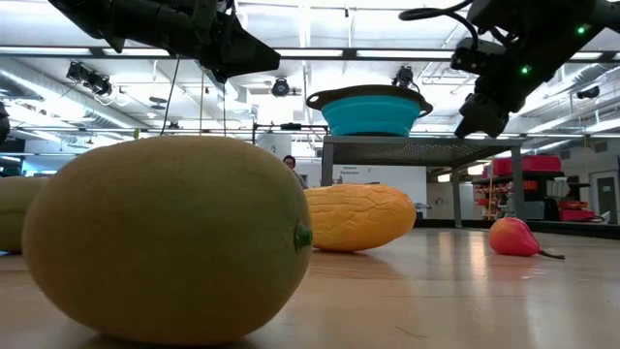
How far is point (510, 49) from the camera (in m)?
0.38
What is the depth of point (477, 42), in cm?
42.1
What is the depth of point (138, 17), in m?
0.38
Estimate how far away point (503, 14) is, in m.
0.34
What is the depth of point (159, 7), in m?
0.39
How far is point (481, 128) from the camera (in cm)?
37.9
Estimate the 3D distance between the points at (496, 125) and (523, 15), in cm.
11.6
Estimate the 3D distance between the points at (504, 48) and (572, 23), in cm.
8.0
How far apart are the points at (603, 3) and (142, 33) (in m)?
0.52
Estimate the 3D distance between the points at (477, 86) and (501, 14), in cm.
13.3
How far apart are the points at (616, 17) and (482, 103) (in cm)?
14.4
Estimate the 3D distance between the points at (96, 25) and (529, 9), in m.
0.51
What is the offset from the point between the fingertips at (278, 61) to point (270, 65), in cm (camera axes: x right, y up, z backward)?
-1.2, -0.2, -1.1
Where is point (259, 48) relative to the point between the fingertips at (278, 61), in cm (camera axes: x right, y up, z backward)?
-2.2, 0.6, 2.9
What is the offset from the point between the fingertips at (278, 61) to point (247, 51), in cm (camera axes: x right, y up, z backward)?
-3.6, 0.0, 3.3
